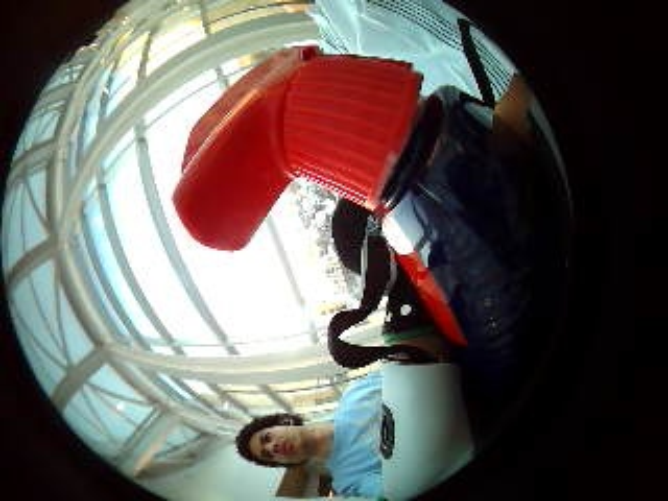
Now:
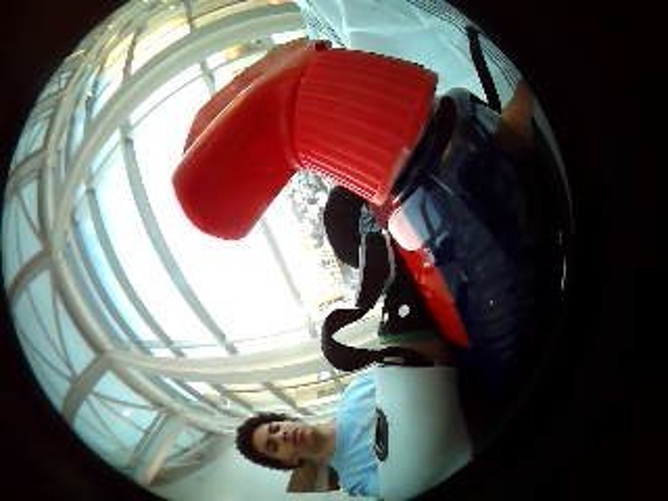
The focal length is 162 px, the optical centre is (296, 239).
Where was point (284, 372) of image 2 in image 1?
[284, 376]
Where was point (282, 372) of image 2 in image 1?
[281, 376]
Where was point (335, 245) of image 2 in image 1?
[341, 251]
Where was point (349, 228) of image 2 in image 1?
[355, 237]
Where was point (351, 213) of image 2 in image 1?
[358, 223]
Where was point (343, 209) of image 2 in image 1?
[350, 219]
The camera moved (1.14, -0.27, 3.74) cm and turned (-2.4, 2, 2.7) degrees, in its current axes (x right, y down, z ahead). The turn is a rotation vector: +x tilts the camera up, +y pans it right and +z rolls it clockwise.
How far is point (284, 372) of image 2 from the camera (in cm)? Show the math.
Match in image 1: (284, 376)
Lens distortion: too large to triangulate
Depth by eye ≈ 123.2 cm
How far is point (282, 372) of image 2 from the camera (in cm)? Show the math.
Match in image 1: (281, 376)
Lens distortion: too large to triangulate
Depth by eye ≈ 123.3 cm
